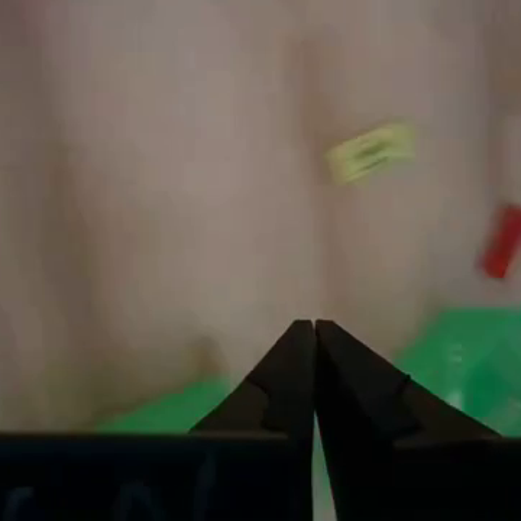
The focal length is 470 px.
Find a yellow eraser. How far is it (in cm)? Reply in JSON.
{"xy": [384, 145], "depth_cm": 26.1}
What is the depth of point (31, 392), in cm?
21.0
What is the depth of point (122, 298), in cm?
21.9
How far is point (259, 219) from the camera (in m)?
0.239
